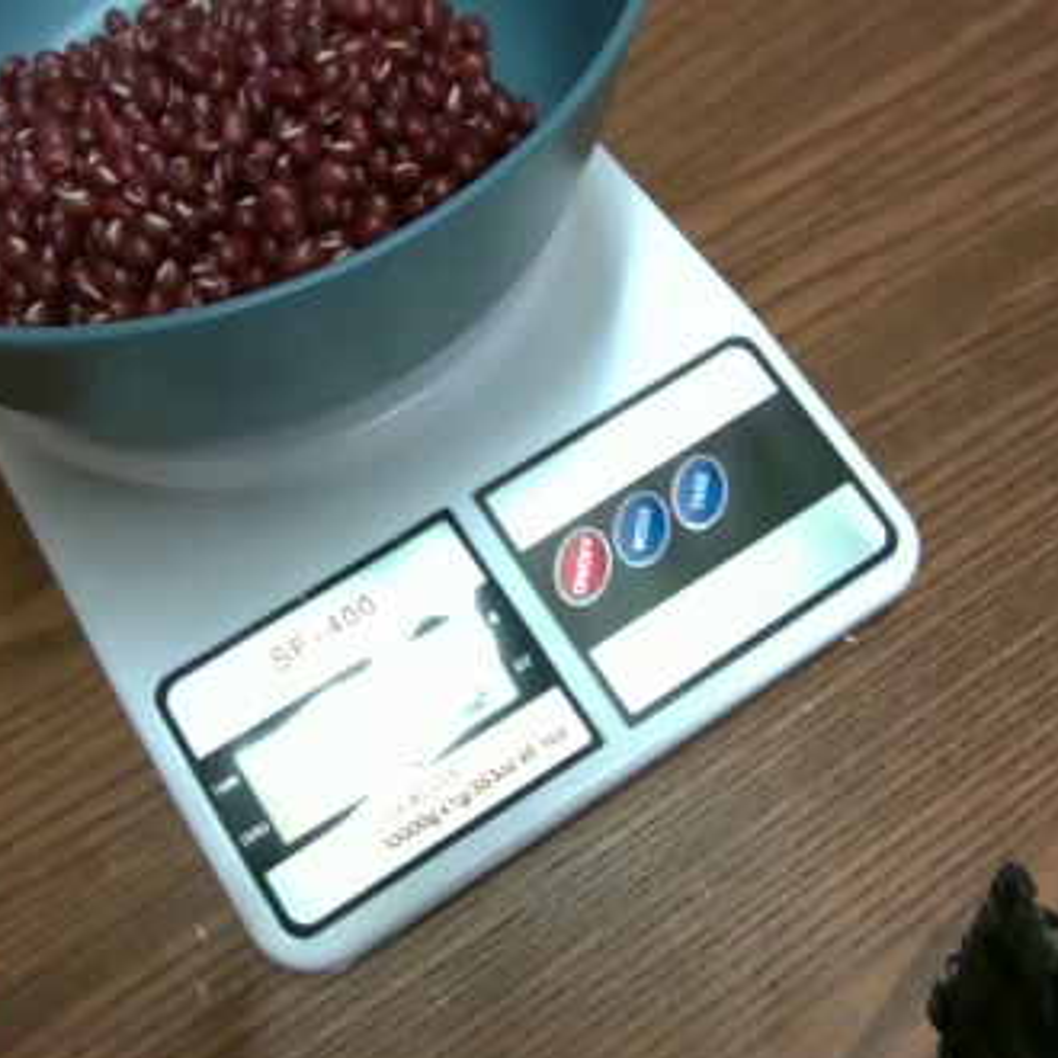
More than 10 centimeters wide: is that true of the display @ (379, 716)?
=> nope
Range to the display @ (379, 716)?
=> Somewhere near 19.8 centimeters.
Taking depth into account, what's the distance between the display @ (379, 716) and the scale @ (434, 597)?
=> Just about 2.5 centimeters.
